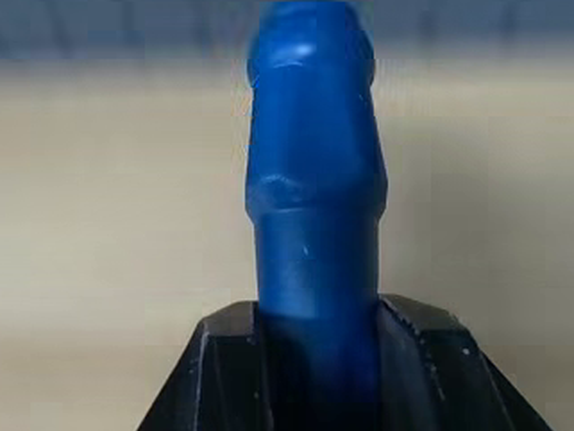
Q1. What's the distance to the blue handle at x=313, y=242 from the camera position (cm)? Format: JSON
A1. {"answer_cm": 9.2}

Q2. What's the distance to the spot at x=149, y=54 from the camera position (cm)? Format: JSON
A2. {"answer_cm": 24.5}

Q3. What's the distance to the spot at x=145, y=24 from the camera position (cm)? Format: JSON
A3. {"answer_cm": 23.6}

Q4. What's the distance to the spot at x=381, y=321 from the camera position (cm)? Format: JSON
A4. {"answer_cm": 9.3}

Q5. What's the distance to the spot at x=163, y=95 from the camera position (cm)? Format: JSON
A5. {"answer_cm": 24.2}

